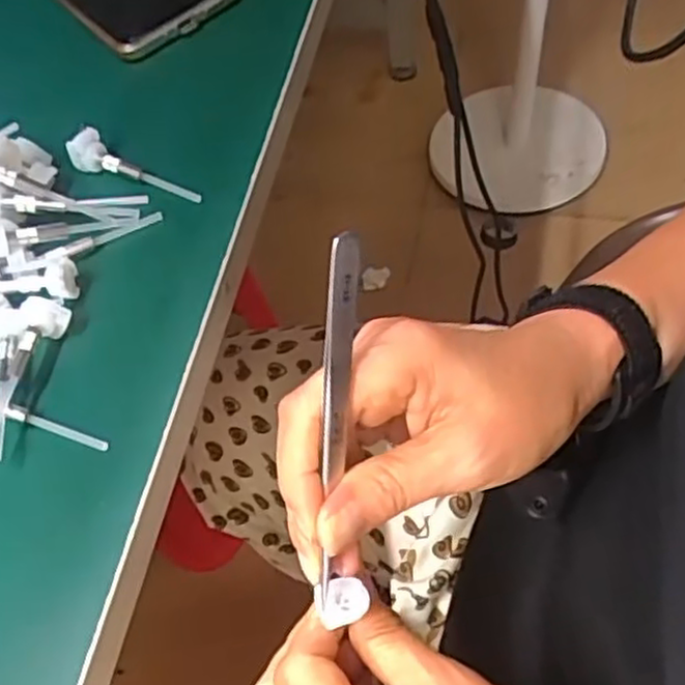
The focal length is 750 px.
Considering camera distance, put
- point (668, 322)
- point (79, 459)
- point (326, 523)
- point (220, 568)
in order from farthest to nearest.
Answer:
point (220, 568), point (668, 322), point (79, 459), point (326, 523)

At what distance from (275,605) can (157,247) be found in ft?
2.57

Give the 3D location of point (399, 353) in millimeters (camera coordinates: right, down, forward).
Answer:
(19, 4, 251)

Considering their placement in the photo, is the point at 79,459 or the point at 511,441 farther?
the point at 79,459

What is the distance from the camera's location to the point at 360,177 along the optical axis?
4.080ft

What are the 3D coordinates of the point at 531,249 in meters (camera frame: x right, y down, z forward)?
(0.307, -0.149, 1.242)

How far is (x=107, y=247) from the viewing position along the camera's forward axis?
1.114 feet

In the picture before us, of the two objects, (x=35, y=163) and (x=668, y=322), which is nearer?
(x=668, y=322)

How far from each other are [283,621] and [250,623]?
0.05m

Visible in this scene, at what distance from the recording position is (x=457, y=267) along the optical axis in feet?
4.66

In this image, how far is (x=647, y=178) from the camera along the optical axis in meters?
1.32

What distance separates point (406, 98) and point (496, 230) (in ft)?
2.74

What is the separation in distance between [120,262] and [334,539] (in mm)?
170

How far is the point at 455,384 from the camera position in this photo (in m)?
0.25

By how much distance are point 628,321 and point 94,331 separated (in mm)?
219

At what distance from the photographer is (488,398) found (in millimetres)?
254

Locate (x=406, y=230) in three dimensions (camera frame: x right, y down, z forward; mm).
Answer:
(112, -192, 1331)

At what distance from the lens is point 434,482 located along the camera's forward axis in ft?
0.82

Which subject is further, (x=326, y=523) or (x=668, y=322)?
(x=668, y=322)

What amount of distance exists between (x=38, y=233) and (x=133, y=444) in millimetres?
107

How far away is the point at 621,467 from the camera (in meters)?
0.35

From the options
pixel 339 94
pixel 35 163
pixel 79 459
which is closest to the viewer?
pixel 79 459

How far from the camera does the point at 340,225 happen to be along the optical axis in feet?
4.12
